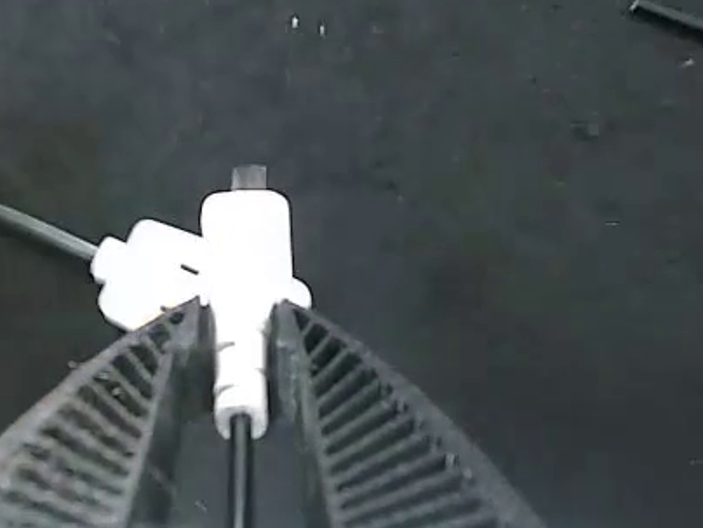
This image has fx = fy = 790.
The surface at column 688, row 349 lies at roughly 233 millimeters from the camera.
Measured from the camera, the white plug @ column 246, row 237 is 121 millimeters away.
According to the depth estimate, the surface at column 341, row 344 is 114 millimeters from the camera.
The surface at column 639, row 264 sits 235 millimeters from the camera.
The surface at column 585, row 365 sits 229 millimeters from the camera.
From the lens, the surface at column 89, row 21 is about 227 millimeters away.
